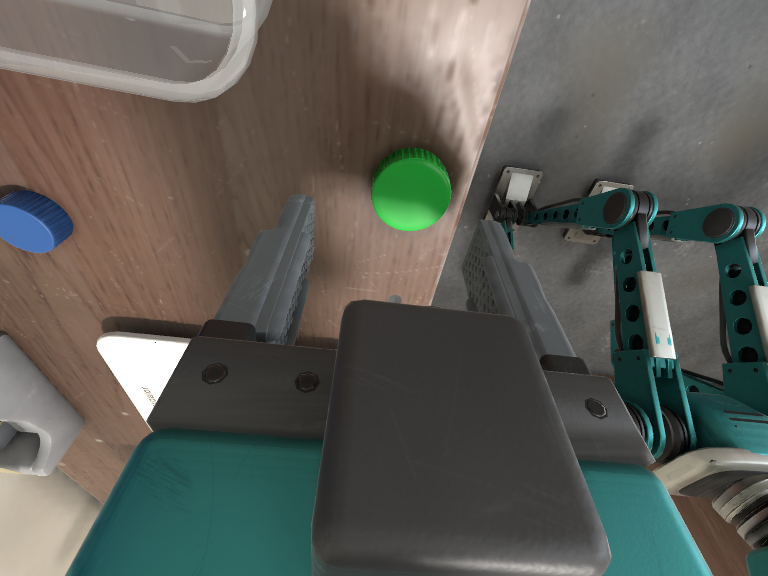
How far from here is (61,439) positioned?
334 mm

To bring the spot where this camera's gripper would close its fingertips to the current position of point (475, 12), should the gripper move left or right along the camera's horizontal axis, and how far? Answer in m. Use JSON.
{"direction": "right", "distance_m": 0.032}

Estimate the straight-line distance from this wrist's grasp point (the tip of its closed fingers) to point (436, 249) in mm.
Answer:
62

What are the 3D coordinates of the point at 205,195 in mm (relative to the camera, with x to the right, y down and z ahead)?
(-98, -51, 190)

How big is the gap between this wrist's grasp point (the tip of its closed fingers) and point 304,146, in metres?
0.065

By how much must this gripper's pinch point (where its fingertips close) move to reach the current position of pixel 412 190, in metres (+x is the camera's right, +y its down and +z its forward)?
(0.010, -0.024, 0.014)

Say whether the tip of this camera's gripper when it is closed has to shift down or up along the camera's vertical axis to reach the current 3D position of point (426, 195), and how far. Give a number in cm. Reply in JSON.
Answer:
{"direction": "up", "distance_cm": 2.2}

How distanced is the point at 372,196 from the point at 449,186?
0.126ft

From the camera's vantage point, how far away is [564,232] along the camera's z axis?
1.124 m

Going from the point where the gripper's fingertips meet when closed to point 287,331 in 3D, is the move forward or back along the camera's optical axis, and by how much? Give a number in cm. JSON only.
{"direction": "back", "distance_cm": 3.9}

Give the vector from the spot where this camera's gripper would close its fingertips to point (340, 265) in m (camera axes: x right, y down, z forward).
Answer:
(-0.032, 0.010, 0.065)

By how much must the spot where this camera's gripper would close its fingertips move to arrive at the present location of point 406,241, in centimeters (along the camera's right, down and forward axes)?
(0.9, -0.4, 5.1)

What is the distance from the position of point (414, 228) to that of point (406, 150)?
0.040 m

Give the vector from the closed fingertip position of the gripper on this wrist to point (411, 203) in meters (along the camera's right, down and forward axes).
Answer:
(0.010, -0.019, 0.019)

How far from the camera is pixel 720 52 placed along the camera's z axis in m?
0.801

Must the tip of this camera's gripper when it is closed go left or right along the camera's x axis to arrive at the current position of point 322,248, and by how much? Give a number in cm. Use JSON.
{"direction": "left", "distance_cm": 4.2}

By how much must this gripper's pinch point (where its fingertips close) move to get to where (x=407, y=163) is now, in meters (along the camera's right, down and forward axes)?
(0.007, -0.034, 0.005)

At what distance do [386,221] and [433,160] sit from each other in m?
0.039

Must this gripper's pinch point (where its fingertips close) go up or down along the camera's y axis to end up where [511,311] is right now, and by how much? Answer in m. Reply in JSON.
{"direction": "down", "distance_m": 0.032}

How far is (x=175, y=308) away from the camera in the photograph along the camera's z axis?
25.0cm
